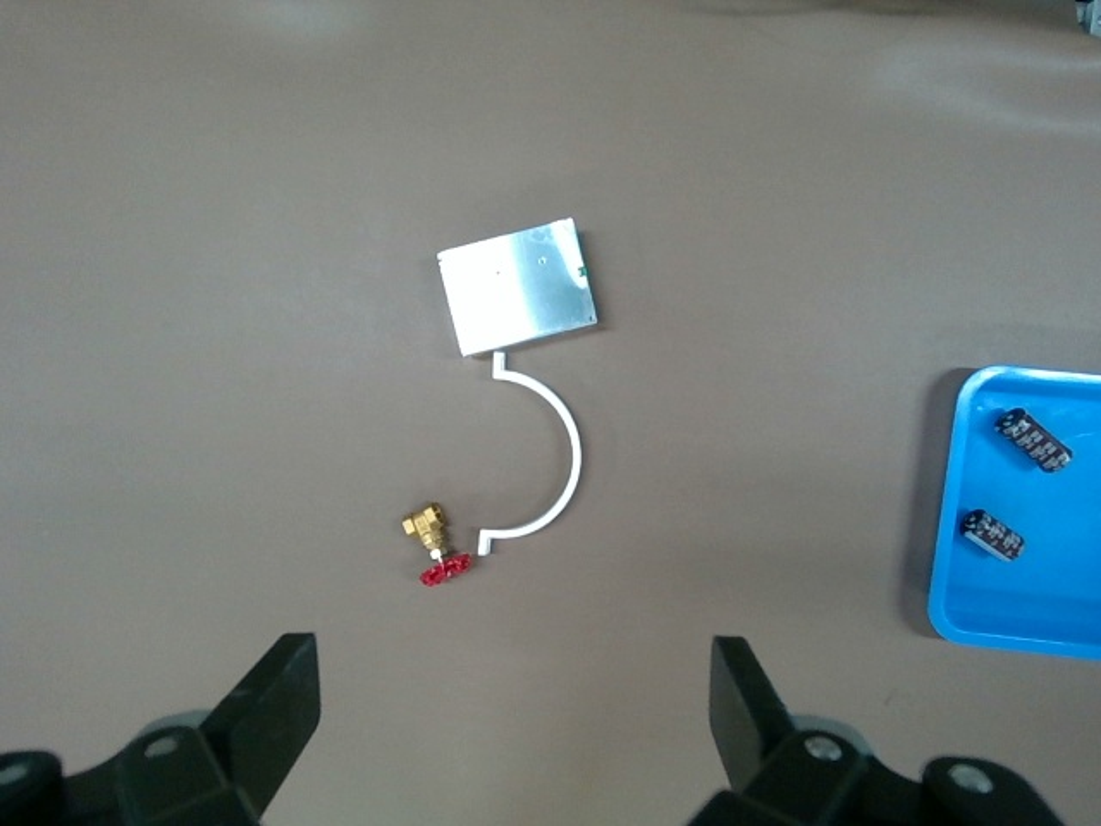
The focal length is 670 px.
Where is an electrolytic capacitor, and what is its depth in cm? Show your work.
Pixel: (1015, 425)
Endpoints: (1004, 414), (1064, 466)
Span in the image = √((1064 - 1004)² + (466 - 414)²) = 79 px
Physical span ≈ 7.1 cm
Distance from the camera = focal length · physical span / span in the image = 670 · 7.1 / 79 = 60.2 cm
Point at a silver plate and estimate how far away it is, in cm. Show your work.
Pixel: (518, 288)
Endpoints: (449, 305), (585, 270)
Span in the image = √((585 - 449)² + (305 - 270)²) = 140 px
Physical span ≈ 13.1 cm
Distance from the camera = focal length · physical span / span in the image = 670 · 13.1 / 140 = 62.7 cm
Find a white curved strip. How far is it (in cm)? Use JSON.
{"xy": [503, 374], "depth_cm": 64.0}
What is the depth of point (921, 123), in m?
0.621
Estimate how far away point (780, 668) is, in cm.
66.2
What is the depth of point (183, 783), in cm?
9.4
